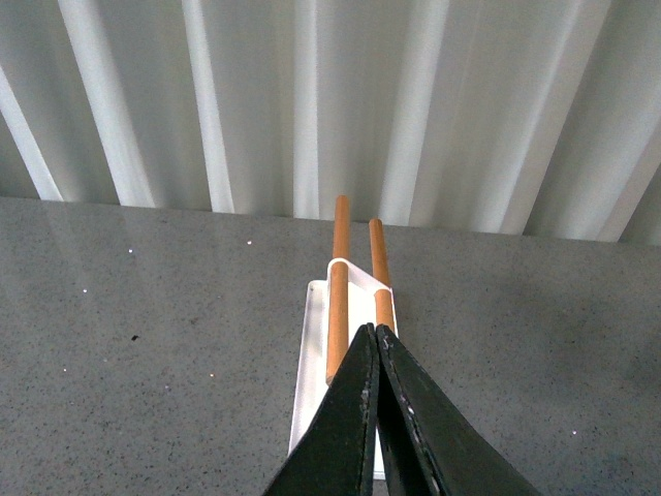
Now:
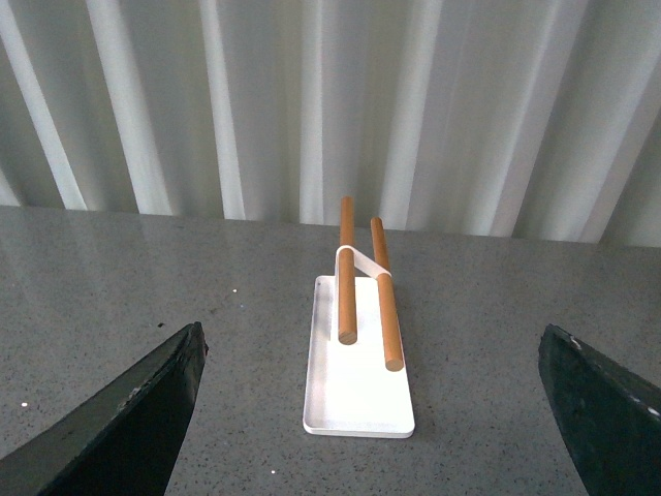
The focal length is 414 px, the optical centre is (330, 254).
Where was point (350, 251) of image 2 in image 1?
[344, 265]
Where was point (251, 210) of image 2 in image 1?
[241, 203]
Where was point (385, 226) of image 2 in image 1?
[386, 224]
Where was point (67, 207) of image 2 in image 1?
[42, 197]
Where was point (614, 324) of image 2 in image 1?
[637, 339]
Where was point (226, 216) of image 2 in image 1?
[214, 209]
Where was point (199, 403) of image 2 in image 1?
[173, 434]
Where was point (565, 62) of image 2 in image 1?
[593, 41]
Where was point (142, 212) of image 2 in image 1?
[122, 204]
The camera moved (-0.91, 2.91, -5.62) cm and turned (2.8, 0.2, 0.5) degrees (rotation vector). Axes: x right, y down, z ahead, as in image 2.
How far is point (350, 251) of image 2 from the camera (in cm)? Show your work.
Match in image 1: (344, 265)
Lens distortion: small
Without the rotation = (344, 265) rotated by (-2.8, -0.2, -0.5) degrees = (343, 285)
Parallax in y = 285 - 251 = 34 px
Pixels from centre = 285 - 254 = 31 px
Depth = (focal length * move down - pixels from centre * move ahead) / parallax = (414 * 2.91 - 31 * (-5.62)) / 34 = (1204.74 - (-174.22)) / 34 = 1378.96 / 34 = 40.6 cm
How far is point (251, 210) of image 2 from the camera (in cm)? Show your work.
Match in image 1: (241, 203)
Lens distortion: small
Without the rotation = (241, 203) rotated by (-2.8, -0.2, -0.5) degrees = (240, 224)
Parallax in y = 224 - 210 = 14 px
Pixels from centre = 224 - 254 = -30 px
Depth = (focal length * move down - pixels from centre * move ahead) / parallax = (414 * 2.91 - (-30) * (-5.62)) / 14 = (1204.74 - 168.6) / 14 = 1036.14 / 14 = 74.0 cm
